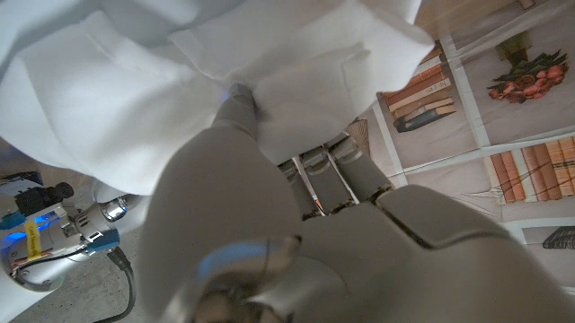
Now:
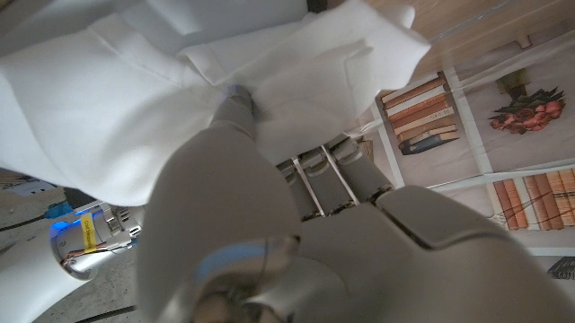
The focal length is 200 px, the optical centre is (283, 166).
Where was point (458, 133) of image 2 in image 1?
[455, 106]
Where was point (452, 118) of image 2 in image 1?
[449, 91]
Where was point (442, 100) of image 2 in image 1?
[438, 71]
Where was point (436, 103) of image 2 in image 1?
[432, 75]
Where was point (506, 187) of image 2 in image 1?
[503, 160]
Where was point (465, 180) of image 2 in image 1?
[462, 155]
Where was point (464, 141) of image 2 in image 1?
[461, 114]
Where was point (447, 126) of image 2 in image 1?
[444, 99]
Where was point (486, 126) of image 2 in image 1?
[484, 96]
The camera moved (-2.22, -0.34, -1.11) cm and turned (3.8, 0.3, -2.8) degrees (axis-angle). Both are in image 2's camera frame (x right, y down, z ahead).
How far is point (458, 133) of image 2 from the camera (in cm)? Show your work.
Same point in image 1: (455, 106)
Lens distortion: small
Corrected for the turn = (455, 106) rotated by (-3.8, -0.3, 2.8) degrees = (453, 129)
Parallax in x = 453 - 458 = -5 px, too small to triangulate
Estimated depth ≈ 45.9 cm
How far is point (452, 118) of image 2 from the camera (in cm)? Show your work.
Same point in image 1: (449, 91)
Lens distortion: small
Corrected for the turn = (449, 91) rotated by (-3.8, -0.3, 2.8) degrees = (447, 114)
Parallax in x = 447 - 452 = -5 px, too small to triangulate
Estimated depth ≈ 46.3 cm
